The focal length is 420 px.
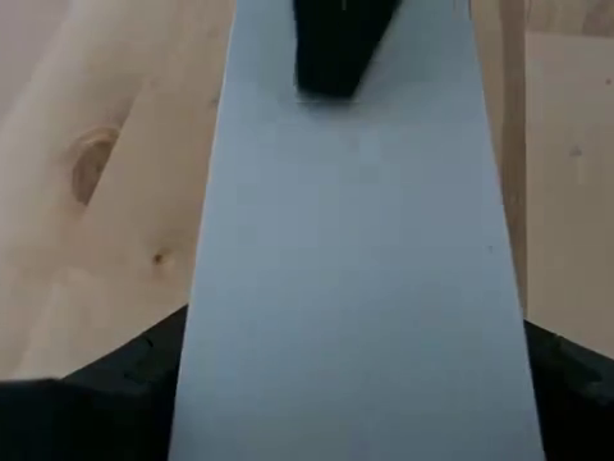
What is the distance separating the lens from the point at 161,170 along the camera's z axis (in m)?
0.131

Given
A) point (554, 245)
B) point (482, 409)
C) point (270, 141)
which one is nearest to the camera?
point (482, 409)

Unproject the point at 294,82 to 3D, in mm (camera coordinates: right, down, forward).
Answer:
(-3, -31, 88)

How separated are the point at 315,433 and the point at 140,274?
2.99 inches

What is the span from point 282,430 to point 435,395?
24 millimetres

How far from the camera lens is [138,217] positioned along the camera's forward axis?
12.4 cm

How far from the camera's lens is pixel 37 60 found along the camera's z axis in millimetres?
154

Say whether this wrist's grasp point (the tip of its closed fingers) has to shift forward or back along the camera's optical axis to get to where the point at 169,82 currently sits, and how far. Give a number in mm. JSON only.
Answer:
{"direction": "forward", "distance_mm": 36}

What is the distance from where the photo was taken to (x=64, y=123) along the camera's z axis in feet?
0.463

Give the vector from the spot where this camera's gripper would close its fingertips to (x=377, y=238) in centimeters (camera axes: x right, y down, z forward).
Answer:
(0.4, -1.9, -3.6)

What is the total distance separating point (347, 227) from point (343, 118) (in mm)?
24

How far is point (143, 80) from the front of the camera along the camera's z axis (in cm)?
14.7

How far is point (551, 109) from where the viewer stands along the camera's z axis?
0.424 ft

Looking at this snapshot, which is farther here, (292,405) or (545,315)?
(545,315)

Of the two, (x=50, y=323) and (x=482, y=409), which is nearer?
(x=482, y=409)

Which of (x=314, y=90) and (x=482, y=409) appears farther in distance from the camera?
(x=314, y=90)

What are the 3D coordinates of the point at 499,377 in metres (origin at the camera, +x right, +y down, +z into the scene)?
(0.029, 0.022, 0.062)

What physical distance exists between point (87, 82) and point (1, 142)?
0.036m

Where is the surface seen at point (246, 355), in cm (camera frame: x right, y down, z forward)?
(-1.0, 2.0, 6.6)

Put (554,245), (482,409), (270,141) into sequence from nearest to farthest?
(482,409) → (270,141) → (554,245)

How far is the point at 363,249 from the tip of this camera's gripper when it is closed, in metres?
0.041

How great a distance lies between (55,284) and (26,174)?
4.2cm

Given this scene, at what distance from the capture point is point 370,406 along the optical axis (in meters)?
0.063

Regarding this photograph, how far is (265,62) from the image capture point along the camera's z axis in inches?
3.56

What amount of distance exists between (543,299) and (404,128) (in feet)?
0.183

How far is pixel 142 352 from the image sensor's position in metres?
0.068

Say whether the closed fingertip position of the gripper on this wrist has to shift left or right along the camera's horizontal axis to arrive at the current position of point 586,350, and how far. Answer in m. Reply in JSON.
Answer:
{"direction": "right", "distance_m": 0.039}
